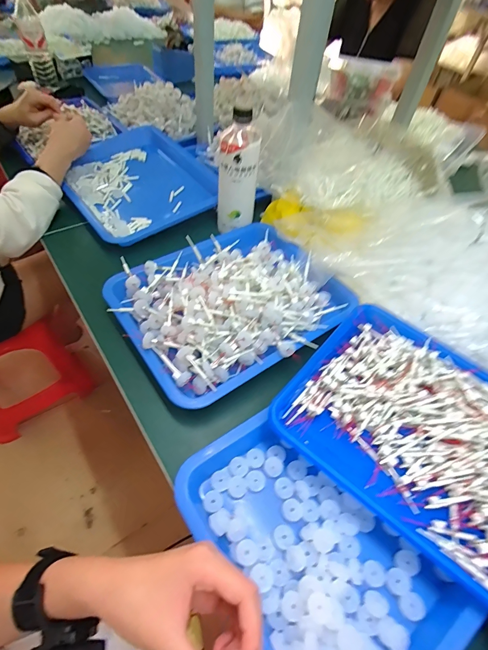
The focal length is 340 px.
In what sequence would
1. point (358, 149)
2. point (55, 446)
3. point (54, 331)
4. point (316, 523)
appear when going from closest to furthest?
1. point (316, 523)
2. point (358, 149)
3. point (54, 331)
4. point (55, 446)

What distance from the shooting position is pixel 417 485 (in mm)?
350

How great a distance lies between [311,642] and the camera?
0.280 metres

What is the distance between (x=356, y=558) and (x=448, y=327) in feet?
1.014

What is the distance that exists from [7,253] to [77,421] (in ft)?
2.522

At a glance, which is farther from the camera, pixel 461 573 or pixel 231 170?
pixel 231 170

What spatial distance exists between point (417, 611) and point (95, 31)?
2234 mm

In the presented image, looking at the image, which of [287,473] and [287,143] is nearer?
[287,473]

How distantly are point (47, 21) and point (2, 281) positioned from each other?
1230mm

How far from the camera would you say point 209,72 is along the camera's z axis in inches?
28.99

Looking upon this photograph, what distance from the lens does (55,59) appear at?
107.1cm

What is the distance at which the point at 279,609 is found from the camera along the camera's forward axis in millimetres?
303

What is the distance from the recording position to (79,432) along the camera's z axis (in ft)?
3.885

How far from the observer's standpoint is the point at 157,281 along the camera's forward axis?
0.522m

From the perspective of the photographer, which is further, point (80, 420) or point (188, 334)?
point (80, 420)

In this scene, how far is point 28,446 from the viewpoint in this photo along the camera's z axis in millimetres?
1129

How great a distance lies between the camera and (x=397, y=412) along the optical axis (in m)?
0.391

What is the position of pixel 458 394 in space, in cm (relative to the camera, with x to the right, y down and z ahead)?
(26.3, 8.5, 41.1)

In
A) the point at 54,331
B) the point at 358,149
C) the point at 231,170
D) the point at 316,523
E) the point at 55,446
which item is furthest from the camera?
the point at 55,446

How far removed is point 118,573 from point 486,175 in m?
1.083

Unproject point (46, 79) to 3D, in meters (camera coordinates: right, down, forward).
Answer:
(-0.608, -0.756, 1.036)

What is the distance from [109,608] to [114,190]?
0.703 metres

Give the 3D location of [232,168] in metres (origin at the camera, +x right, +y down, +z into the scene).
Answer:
(-0.019, -0.257, 0.551)
